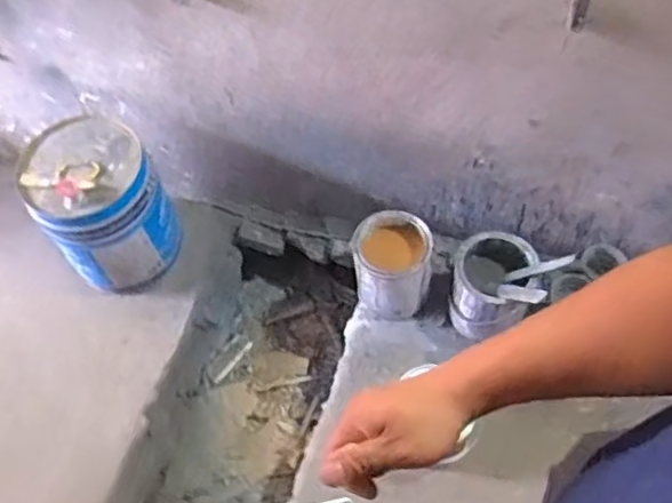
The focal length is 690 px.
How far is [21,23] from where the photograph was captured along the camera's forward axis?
143.9cm

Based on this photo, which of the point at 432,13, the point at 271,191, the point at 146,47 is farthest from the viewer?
the point at 271,191

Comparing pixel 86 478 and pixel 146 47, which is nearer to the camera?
pixel 146 47

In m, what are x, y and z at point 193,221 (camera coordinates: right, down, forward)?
(-0.382, -0.081, 1.864)

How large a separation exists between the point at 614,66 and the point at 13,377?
1.466 meters

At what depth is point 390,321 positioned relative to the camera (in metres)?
1.603

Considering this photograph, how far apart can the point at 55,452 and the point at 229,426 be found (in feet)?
1.322

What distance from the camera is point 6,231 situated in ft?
6.147

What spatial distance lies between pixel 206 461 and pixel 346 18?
108.4cm

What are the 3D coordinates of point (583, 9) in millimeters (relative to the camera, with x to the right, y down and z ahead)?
(376, -367, 1054)

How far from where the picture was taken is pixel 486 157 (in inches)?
55.50

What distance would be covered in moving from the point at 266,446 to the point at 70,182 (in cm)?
78.6

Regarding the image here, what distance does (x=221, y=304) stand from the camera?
74.83 inches

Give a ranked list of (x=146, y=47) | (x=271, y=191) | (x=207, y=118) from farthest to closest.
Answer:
(x=271, y=191)
(x=207, y=118)
(x=146, y=47)

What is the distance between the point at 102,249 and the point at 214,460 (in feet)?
1.883

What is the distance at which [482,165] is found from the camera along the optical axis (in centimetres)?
143.8

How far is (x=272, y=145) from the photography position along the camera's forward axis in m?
1.551

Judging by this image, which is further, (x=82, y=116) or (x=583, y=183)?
(x=82, y=116)

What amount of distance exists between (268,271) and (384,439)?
153.0cm

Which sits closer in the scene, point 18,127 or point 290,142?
point 290,142

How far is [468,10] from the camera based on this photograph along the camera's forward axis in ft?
3.664

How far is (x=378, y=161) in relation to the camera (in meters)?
1.509

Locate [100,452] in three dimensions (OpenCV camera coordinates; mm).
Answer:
(-541, 460, 1592)
